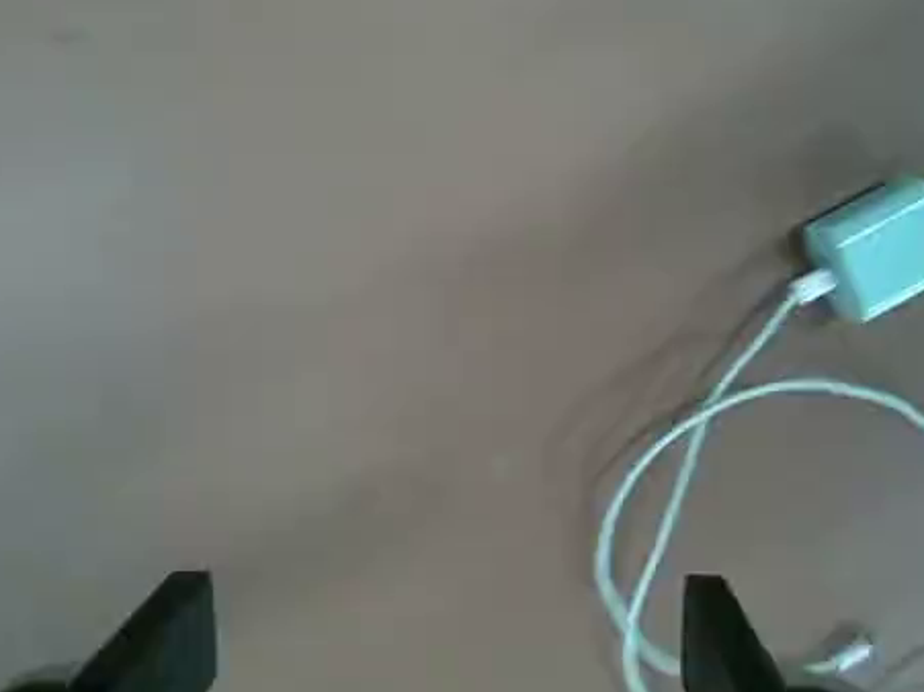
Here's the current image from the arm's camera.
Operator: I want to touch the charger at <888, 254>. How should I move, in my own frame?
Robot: right 154 millimeters, up 60 millimeters, forward 155 millimeters
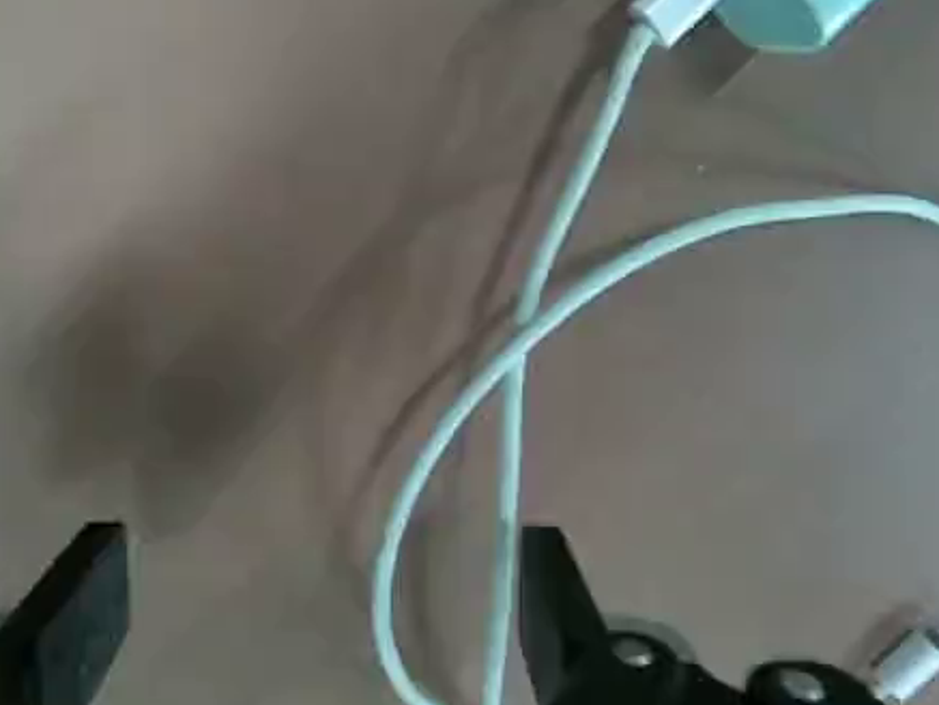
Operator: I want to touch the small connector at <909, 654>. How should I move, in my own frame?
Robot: right 148 millimeters, down 54 millimeters, forward 56 millimeters
